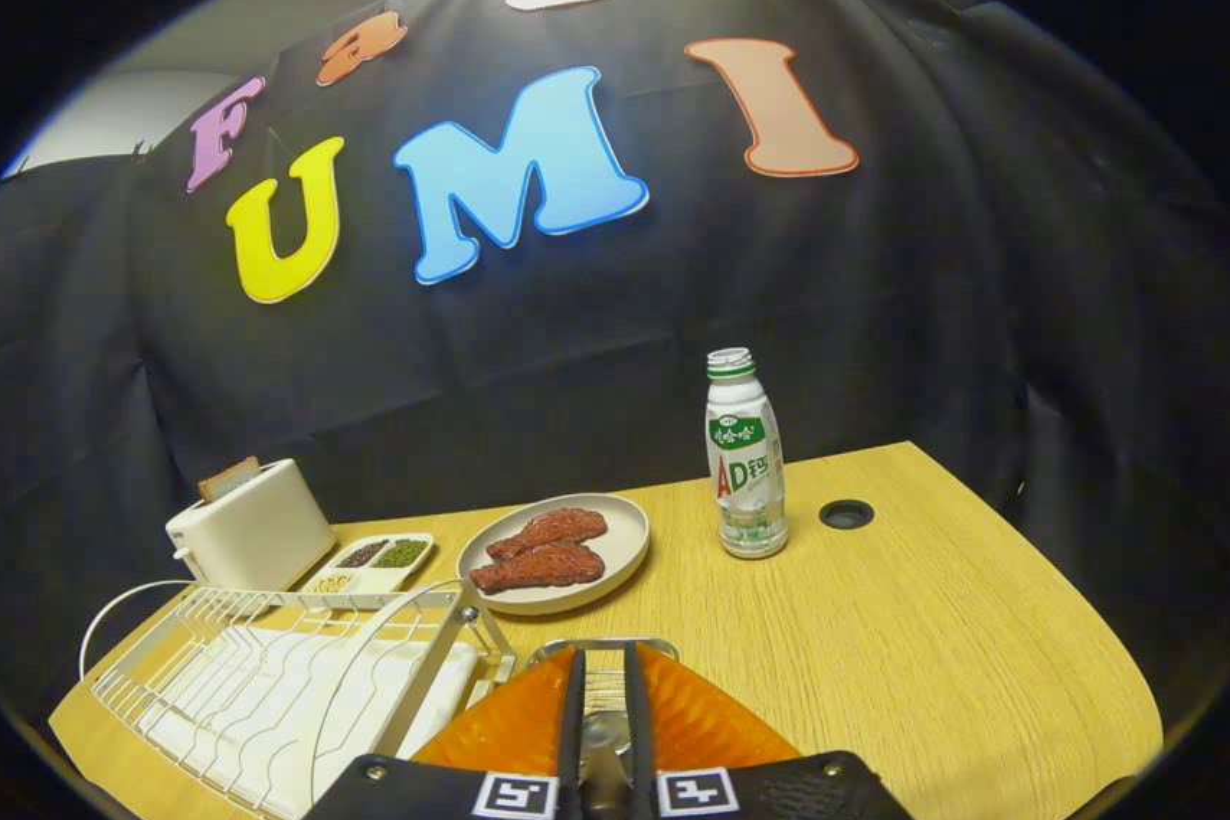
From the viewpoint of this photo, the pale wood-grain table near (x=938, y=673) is 204 millimeters away.
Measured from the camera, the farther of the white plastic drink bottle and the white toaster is the white toaster.
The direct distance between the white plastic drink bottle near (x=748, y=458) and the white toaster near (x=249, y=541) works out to 566 millimeters.
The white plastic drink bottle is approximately 58 millimeters in width.
